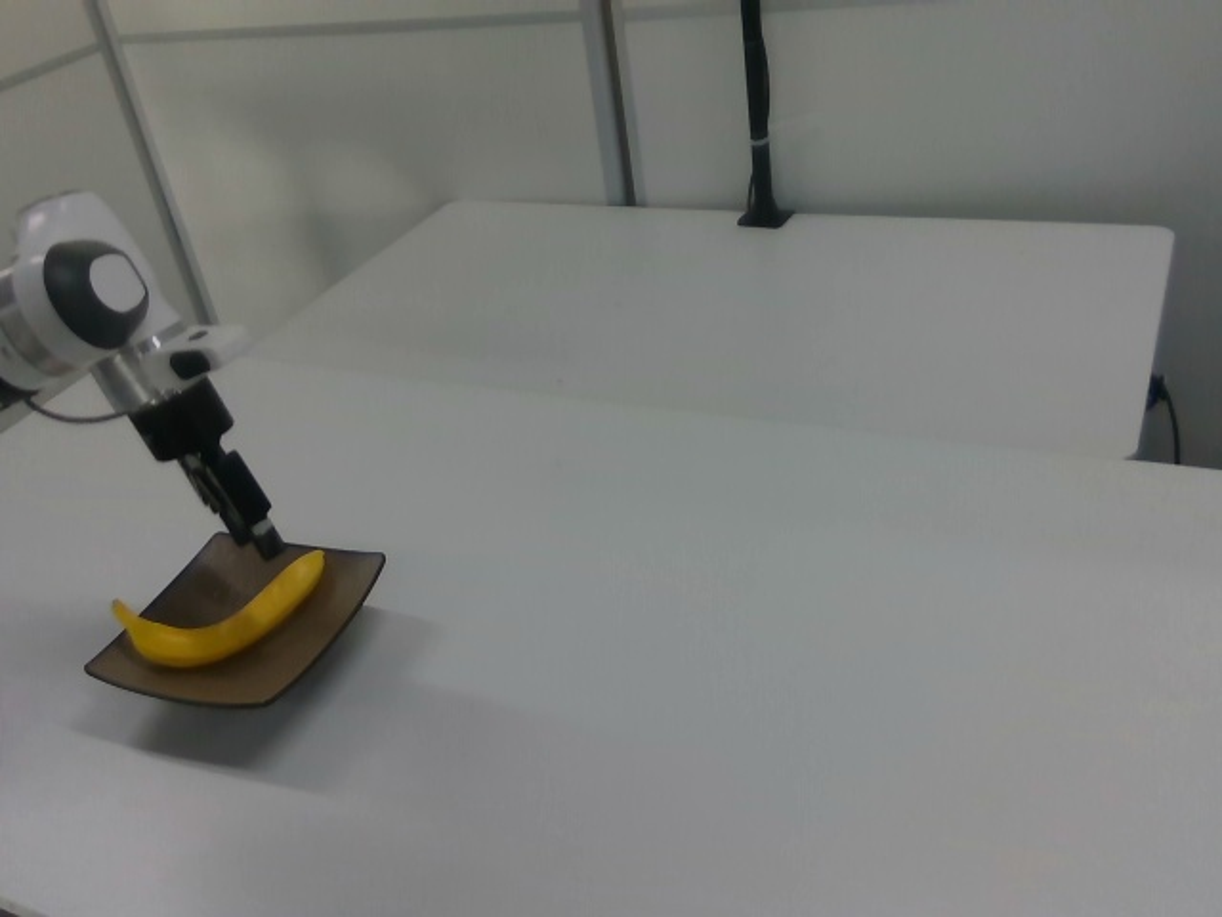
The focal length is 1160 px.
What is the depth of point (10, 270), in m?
0.868
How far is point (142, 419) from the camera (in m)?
0.995
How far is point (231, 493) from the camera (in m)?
0.987
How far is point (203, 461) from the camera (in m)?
1.007
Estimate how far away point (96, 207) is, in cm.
95.5
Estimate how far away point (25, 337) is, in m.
0.862
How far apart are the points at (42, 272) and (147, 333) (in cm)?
12.1
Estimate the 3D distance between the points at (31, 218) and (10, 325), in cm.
11.1
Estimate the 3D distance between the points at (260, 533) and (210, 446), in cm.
8.7
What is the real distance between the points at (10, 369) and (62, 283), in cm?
7.9
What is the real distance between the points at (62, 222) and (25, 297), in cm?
9.3
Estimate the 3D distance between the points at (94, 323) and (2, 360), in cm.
7.2
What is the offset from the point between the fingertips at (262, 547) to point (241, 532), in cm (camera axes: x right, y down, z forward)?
-3.0, -1.2, 3.2
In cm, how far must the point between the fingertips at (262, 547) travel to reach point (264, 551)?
5.1
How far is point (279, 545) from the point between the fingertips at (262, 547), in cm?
5.6
